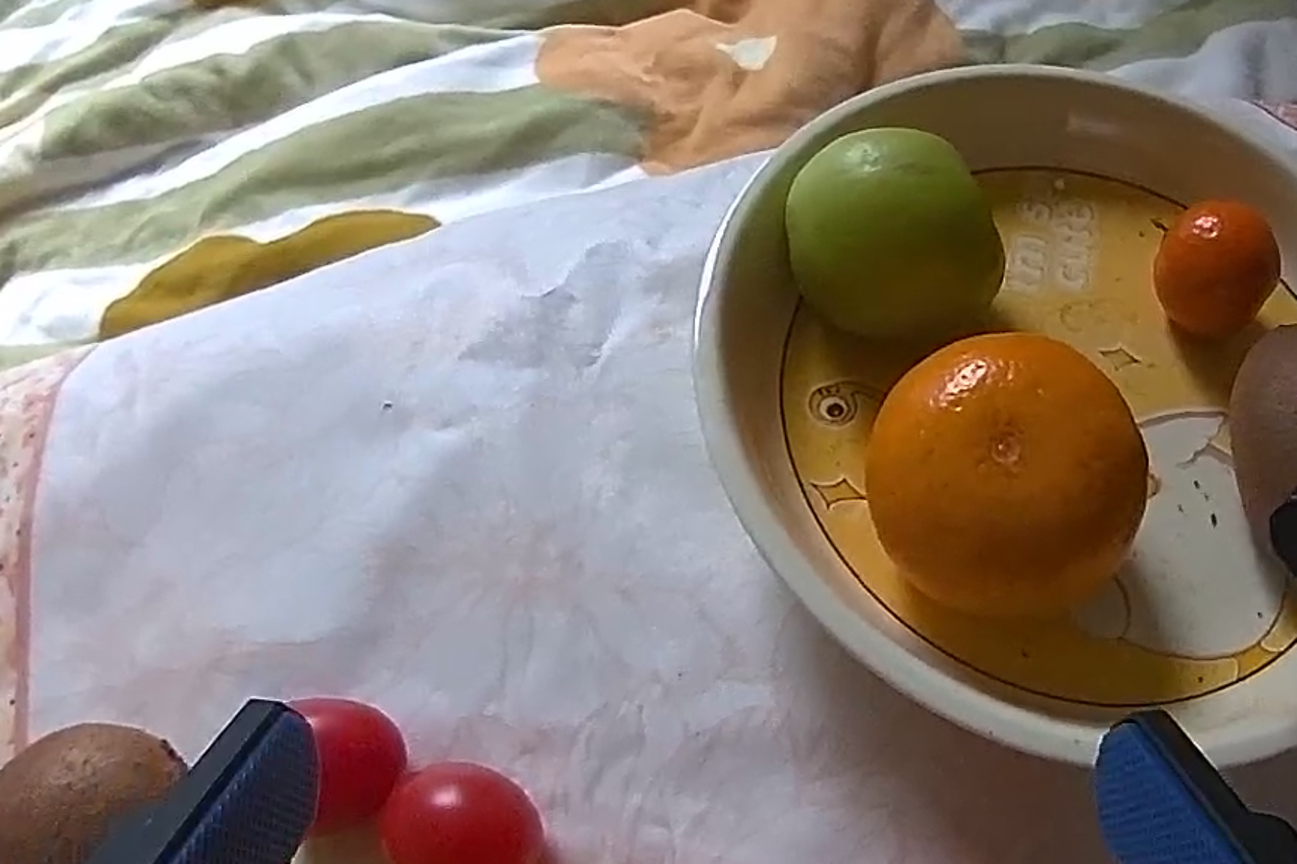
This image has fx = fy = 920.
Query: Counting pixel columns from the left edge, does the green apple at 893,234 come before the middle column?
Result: no
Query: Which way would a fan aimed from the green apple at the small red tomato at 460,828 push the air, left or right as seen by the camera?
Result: left
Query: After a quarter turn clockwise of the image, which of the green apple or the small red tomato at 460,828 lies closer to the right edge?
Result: the green apple
